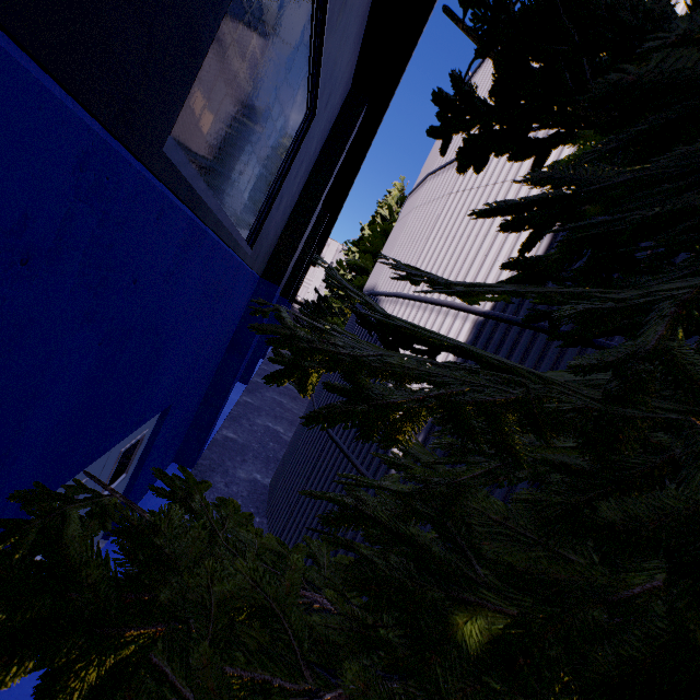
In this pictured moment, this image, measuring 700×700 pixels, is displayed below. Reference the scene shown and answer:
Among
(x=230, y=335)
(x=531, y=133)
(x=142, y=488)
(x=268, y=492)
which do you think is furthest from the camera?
(x=268, y=492)

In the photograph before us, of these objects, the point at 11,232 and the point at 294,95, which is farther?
the point at 294,95

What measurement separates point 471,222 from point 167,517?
606 cm

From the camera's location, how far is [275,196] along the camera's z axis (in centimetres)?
594

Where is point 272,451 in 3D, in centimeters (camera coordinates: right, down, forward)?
(-268, 351, 1216)

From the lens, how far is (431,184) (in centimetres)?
792

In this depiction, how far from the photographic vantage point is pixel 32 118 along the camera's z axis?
4.02 ft

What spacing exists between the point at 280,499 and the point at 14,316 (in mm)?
7369

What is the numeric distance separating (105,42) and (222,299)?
4.33m

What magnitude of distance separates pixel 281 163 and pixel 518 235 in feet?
12.8

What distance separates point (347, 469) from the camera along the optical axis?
6195 mm

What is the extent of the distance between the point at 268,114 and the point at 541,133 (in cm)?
424

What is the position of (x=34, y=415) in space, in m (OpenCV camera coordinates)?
(-1.86, 0.38, 2.07)

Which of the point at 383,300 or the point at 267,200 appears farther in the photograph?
the point at 383,300

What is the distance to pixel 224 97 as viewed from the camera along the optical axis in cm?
281

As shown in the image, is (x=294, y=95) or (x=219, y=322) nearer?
(x=294, y=95)

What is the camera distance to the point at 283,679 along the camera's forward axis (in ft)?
3.37

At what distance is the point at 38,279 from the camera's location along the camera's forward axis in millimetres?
1605

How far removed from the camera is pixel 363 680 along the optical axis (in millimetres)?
1069

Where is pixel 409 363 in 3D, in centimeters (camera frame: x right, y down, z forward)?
(38, 9, 221)

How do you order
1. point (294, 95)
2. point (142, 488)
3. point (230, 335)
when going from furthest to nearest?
point (230, 335) > point (142, 488) > point (294, 95)

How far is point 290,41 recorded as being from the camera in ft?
11.8

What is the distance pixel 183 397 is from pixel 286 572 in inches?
216
